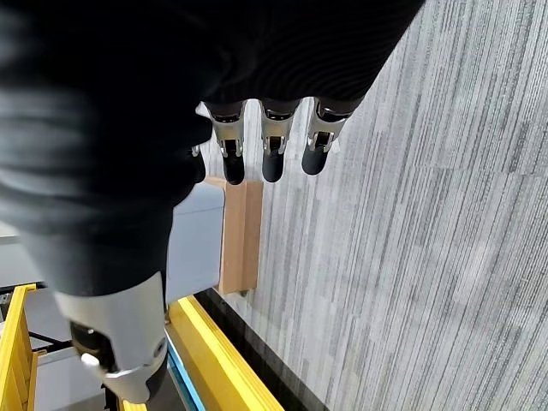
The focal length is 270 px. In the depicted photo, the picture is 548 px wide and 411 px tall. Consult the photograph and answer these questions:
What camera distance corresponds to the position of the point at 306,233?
0.682 meters

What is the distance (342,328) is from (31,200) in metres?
0.688

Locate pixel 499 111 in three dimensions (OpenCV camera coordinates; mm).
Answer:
(330, -148, 374)

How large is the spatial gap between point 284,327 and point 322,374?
0.155 meters

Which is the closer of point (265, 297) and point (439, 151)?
point (439, 151)

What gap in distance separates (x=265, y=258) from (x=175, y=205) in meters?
0.775

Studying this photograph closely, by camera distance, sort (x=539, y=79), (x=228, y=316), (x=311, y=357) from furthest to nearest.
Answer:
1. (x=228, y=316)
2. (x=311, y=357)
3. (x=539, y=79)

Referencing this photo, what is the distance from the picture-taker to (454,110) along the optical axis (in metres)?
0.412

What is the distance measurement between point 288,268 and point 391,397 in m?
0.357

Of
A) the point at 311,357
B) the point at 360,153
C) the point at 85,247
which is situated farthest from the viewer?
the point at 311,357

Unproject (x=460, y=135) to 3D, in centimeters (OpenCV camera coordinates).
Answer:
(30.2, -12.6, 41.2)

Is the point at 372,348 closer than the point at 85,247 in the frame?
No

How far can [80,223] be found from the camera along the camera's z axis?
5.1 cm

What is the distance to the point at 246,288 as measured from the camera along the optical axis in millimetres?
873

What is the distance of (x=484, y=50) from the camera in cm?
37.5

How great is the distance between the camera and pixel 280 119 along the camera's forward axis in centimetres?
12.3

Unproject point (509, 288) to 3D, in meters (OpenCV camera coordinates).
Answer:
(0.364, 0.101, 0.396)

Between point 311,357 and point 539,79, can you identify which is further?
point 311,357

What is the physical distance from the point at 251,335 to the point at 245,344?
0.063 m

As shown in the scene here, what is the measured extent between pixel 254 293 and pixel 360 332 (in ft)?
1.231

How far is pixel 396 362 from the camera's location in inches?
21.59

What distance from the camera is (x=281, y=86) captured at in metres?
0.077

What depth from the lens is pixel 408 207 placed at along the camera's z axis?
482mm
